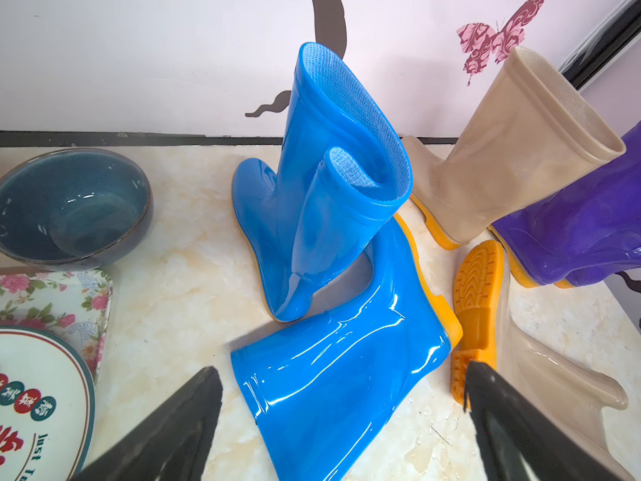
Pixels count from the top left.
So, is the beige boot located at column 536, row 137 currently left of my fingers? (Y/N)
=> N
In image terms, is the needed movement of the floral tray located at column 61, row 303 to the left or to the right to align it with the gripper?
=> right
The plate located at column 26, row 438 and the grey-blue bowl located at column 66, row 214: which one is farther from the gripper's fingertips?
=> the grey-blue bowl
